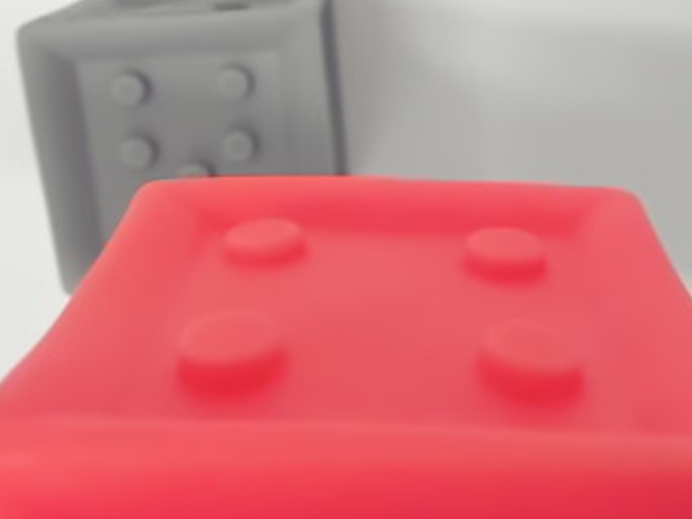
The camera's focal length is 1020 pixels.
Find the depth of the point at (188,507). 0.070 meters
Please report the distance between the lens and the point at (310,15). 0.185 meters
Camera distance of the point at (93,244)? 0.206 meters
